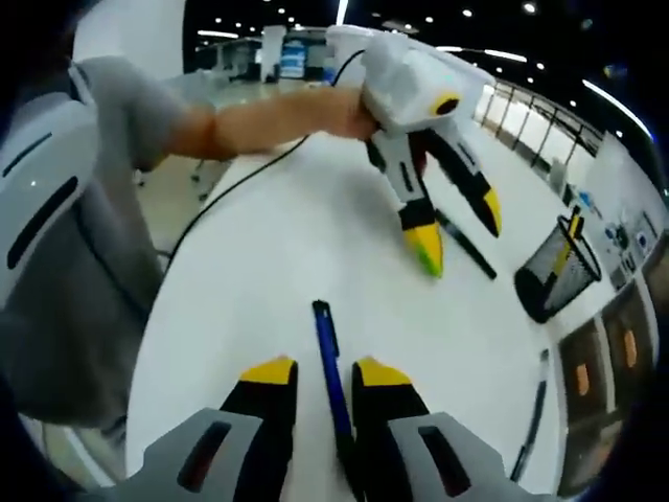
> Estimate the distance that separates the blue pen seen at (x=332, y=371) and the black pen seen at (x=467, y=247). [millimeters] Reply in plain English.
The direct distance between the blue pen seen at (x=332, y=371) and the black pen seen at (x=467, y=247) works out to 193 millimetres.
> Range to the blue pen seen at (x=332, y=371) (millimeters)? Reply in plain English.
The blue pen seen at (x=332, y=371) sits 124 millimetres from the camera.
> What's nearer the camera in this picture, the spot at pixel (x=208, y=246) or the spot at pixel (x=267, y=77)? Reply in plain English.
Looking at the spot at pixel (x=208, y=246) and the spot at pixel (x=267, y=77), the camera sits closer to the spot at pixel (x=208, y=246).
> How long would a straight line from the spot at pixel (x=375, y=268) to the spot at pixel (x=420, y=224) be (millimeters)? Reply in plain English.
The Euclidean distance from the spot at pixel (x=375, y=268) to the spot at pixel (x=420, y=224) measures 53 millimetres.
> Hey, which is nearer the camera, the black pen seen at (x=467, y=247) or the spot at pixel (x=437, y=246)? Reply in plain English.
Checking the black pen seen at (x=467, y=247) against the spot at pixel (x=437, y=246), the one with less depth is the spot at pixel (x=437, y=246).
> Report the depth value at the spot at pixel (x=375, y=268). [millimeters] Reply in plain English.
The distance between the lens and the spot at pixel (x=375, y=268) is 185 millimetres.
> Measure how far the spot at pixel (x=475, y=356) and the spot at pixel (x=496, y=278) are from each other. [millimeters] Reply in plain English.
Measured point to point, the spot at pixel (x=475, y=356) and the spot at pixel (x=496, y=278) are 103 millimetres apart.
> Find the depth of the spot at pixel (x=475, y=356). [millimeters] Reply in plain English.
The spot at pixel (x=475, y=356) appears at a camera distance of 138 millimetres.
